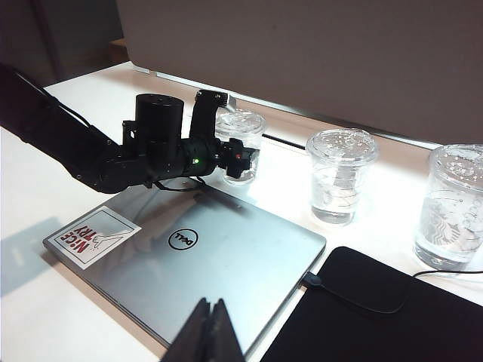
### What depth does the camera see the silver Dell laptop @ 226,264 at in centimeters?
43.1cm

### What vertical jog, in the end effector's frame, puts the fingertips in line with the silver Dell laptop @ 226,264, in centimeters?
23.4cm down

